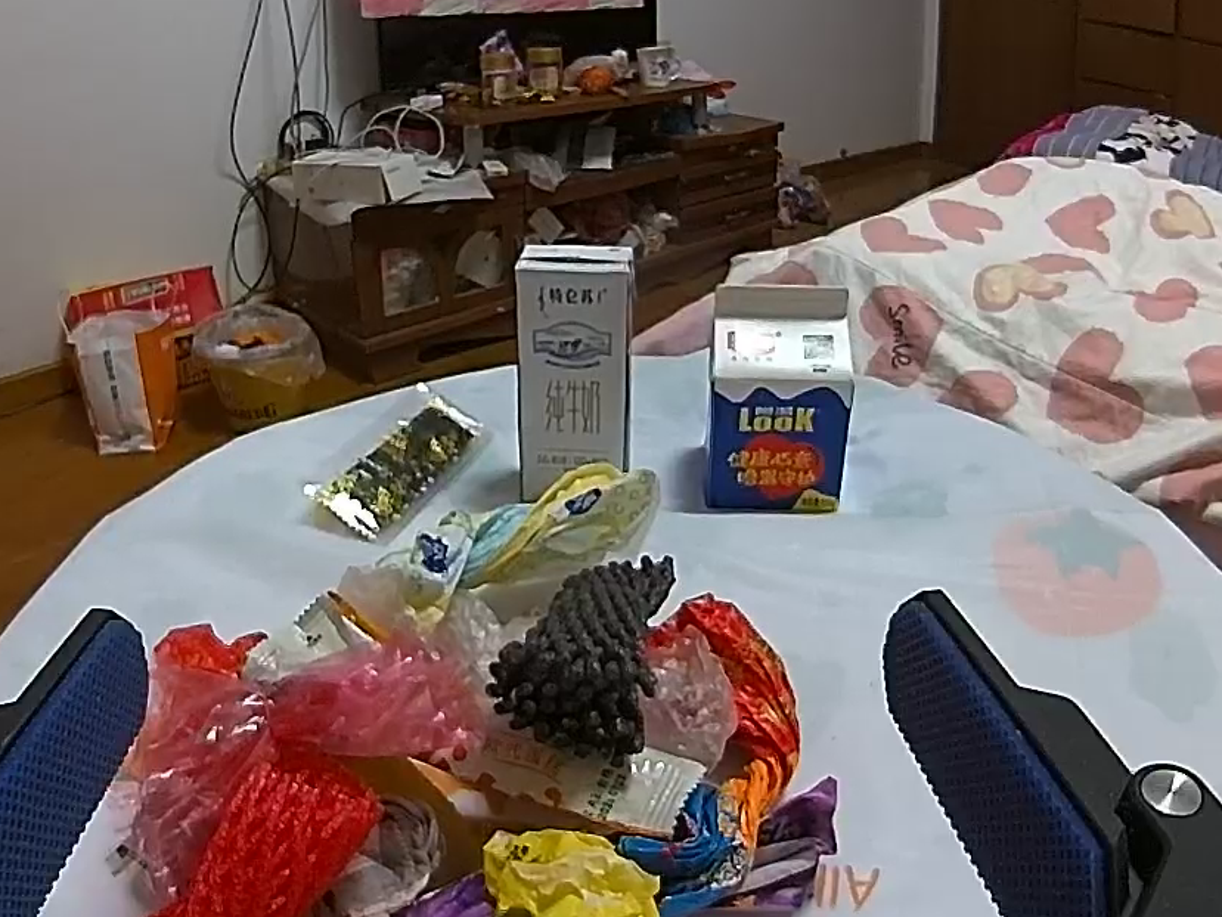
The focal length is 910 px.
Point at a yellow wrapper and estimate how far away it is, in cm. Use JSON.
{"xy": [564, 907], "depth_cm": 18.2}
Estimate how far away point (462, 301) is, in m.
2.10
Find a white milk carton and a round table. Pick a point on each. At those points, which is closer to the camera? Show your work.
White milk carton: at (574, 375), depth ≈ 45.0 cm
Round table: at (1171, 702), depth ≈ 28.3 cm
Compare the depths: 28.3 < 45.0
Answer: round table
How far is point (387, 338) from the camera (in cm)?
198.3
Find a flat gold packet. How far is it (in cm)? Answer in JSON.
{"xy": [397, 479], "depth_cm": 47.4}
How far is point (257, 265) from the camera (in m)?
2.26
